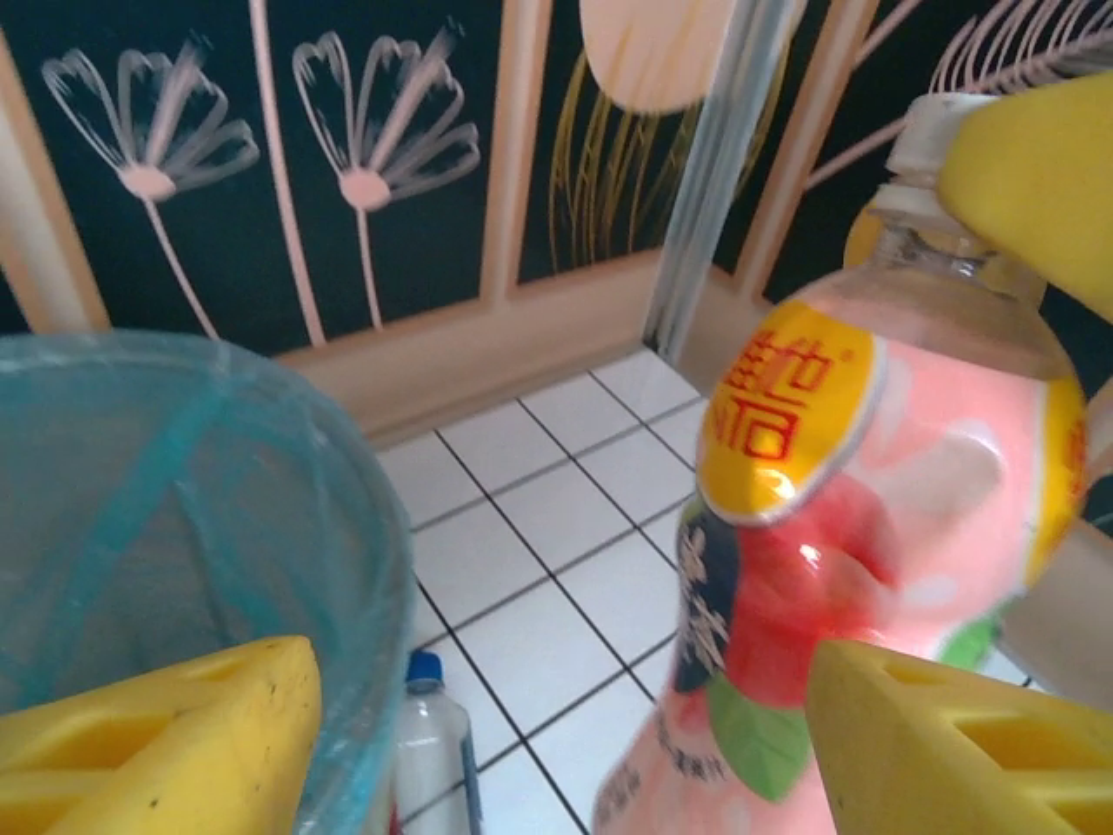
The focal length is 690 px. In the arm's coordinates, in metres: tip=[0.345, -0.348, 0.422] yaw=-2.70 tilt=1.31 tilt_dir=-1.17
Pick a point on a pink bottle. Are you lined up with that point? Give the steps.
Pink bottle: pixel (870, 524)
Going straight down, the gripper lands: below the picture
Gap right in the picture ≈ 0.050 m
Gap up in the picture ≈ 0.025 m
Picture right, in the arm's axes = (cos(yaw), sin(yaw)) = (cos(-2.70), sin(-2.70)) = (-0.904, -0.427)
Picture up, in the arm's axes = (-sin(yaw), cos(yaw)) = (0.427, -0.904)
Move = gap right × picture right + gap up × picture up = 0.050 × (-0.904, -0.427) + 0.025 × (0.427, -0.904) = (-0.035, -0.044) m
Target = tip + move = (0.345, -0.348) + (-0.035, -0.044) = (0.310, -0.392) m
Length of the move = √((-0.035)² + (-0.044)²) = 0.056 m
Lined up (within 0.02 m)? 0.056 ≥ 0.02, so no
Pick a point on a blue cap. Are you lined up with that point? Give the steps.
Blue cap: pixel (425, 667)
Going straight down, the gripper lands: below the picture
Gap right in the picture ≈ -0.033 m
Gap up in the picture ≈ 0.194 m
Picture right, in the arm's axes = (cos(yaw), sin(yaw)) = (cos(-2.70), sin(-2.70)) = (-0.904, -0.427)
Picture up, in the arm's axes = (-sin(yaw), cos(yaw)) = (0.427, -0.904)
Move = gap right × picture right + gap up × picture up = -0.033 × (-0.904, -0.427) + 0.194 × (0.427, -0.904) = (0.113, -0.161) m
Target = tip + move = (0.345, -0.348) + (0.113, -0.161) = (0.458, -0.509) m
Length of the move = √(0.113² + (-0.161)²) = 0.197 m
Lined up (within 0.02 m)? 0.197 ≥ 0.02, so no
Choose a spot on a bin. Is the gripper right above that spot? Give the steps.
Bin: pixel (159, 505)
Going straight down, the gripper lands: below the picture
Gap right in the picture ≈ -0.177 m
Gap up in the picture ≈ 0.190 m
Picture right, in the arm's axes = (cos(yaw), sin(yaw)) = (cos(-2.70), sin(-2.70)) = (-0.904, -0.427)
Picture up, in the arm's axes = (-sin(yaw), cos(yaw)) = (0.427, -0.904)
Move = gap right × picture right + gap up × picture up = -0.177 × (-0.904, -0.427) + 0.190 × (0.427, -0.904) = (0.241, -0.096) m
Target = tip + move = (0.345, -0.348) + (0.241, -0.096) = (0.586, -0.444) m
Length of the move = √(0.241² + (-0.096)²) = 0.259 m
Lined up (within 0.02 m)? 0.259 ≥ 0.02, so no
